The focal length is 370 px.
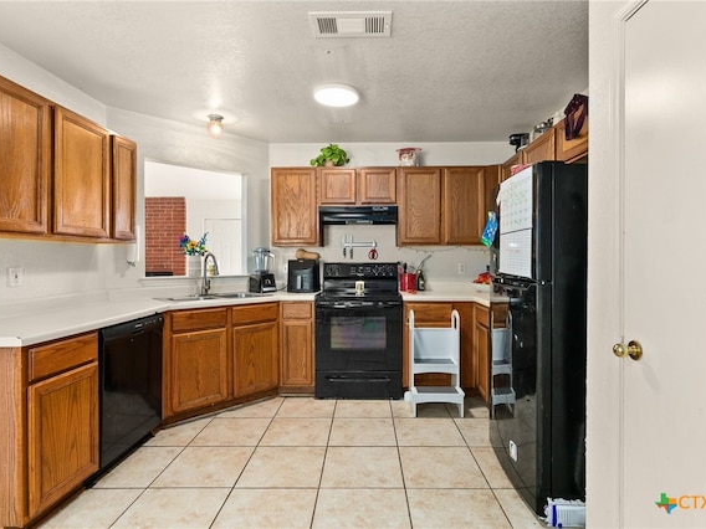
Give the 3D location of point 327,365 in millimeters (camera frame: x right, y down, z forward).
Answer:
(-216, 874, 3188)

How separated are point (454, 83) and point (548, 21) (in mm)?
717

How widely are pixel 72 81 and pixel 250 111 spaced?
1155 millimetres

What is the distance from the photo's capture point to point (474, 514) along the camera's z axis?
67.1 inches

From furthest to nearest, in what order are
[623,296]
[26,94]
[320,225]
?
[320,225], [26,94], [623,296]

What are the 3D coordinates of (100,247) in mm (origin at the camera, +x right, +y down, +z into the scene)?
(-1884, -125, 2815)

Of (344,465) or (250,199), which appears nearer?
(344,465)

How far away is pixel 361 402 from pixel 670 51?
2866 millimetres

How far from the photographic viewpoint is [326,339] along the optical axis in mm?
3192

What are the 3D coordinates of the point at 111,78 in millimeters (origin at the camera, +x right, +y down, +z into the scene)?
(-1593, -1227, 2487)

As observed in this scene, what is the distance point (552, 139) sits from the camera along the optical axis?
2.39 metres

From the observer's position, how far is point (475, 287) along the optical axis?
3.65 metres

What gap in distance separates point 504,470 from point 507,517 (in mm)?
361

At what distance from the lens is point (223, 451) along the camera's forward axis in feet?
7.64

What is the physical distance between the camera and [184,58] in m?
2.22

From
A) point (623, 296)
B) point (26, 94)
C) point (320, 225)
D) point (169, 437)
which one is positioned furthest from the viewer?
point (320, 225)

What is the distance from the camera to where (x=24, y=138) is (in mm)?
1897

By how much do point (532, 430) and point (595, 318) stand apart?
29.3 inches

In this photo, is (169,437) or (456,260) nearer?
(169,437)

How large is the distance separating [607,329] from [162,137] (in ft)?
11.3

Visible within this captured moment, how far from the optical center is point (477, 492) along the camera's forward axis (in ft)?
6.11

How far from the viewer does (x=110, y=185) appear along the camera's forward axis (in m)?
2.53

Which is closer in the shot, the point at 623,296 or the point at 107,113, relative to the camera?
the point at 623,296
